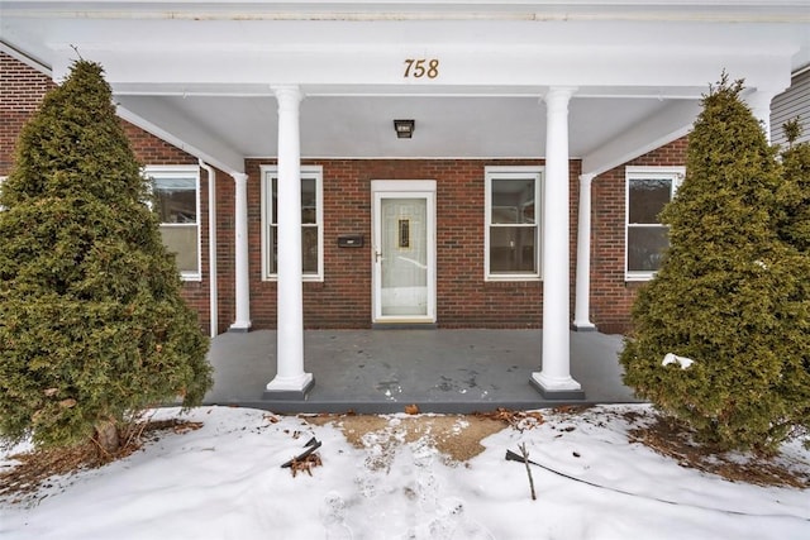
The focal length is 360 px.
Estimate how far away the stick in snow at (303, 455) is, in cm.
242.8
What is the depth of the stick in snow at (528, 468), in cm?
202.1
